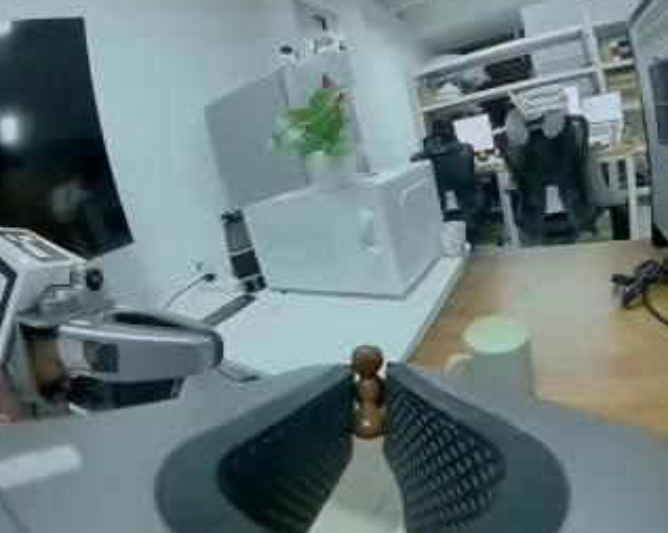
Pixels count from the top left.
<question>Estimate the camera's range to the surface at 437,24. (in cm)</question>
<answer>320</answer>
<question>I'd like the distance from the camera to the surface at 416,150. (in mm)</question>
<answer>3126</answer>
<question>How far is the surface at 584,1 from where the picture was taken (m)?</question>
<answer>2.27</answer>
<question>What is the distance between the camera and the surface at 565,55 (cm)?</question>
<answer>286</answer>
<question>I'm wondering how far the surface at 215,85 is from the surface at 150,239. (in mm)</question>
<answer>824</answer>
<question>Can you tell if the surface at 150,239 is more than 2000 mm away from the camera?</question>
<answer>no</answer>
